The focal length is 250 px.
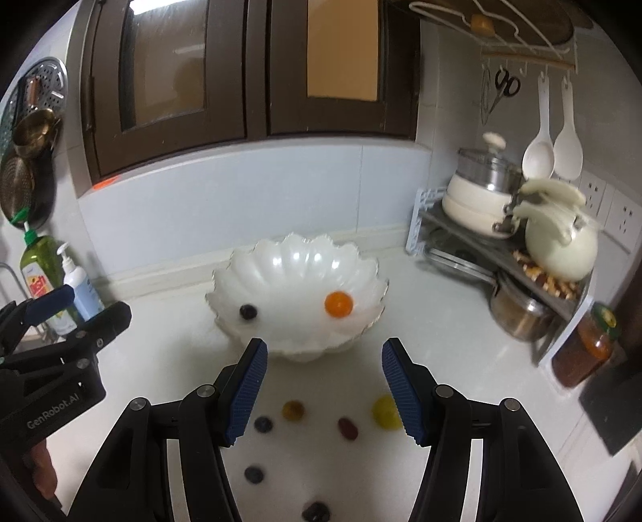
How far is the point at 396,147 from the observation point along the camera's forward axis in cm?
46.2

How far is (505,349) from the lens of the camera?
0.341m

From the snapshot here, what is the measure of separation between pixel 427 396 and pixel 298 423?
0.254m

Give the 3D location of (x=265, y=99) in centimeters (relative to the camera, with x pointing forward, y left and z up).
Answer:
(38.5, 11.5, 34.4)

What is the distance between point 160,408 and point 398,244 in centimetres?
60.2

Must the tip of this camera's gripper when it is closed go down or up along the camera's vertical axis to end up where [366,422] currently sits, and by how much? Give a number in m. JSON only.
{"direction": "down", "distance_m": 0.145}

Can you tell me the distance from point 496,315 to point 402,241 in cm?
29.7

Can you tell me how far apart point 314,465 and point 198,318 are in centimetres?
31.2

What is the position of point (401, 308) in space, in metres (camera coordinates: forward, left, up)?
(0.433, -0.138, -0.059)

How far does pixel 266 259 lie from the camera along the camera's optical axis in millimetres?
473

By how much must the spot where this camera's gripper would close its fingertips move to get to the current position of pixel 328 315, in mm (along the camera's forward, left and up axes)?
(275, -5, -28)

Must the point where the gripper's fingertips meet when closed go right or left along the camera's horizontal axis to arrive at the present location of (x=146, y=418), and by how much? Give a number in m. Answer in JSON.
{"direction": "left", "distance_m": 0.057}

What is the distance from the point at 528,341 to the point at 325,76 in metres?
0.668

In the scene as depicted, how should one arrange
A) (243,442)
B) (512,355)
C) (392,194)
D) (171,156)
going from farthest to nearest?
(392,194) → (171,156) → (512,355) → (243,442)

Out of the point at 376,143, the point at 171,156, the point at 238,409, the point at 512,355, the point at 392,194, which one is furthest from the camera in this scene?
the point at 392,194

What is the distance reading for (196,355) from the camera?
337 millimetres

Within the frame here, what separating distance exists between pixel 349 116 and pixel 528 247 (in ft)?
1.454

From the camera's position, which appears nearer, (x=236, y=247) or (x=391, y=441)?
(x=391, y=441)

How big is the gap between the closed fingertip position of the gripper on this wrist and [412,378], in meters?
0.060

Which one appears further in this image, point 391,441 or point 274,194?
point 274,194

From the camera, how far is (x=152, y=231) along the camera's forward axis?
0.391 meters

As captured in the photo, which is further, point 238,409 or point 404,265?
point 404,265

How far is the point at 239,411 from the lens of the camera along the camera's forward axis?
2.80 inches

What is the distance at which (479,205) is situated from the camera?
367mm

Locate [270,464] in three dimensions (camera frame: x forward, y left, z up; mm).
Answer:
(219, 63, -216)

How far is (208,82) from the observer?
321 mm

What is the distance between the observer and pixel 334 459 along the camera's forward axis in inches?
9.01
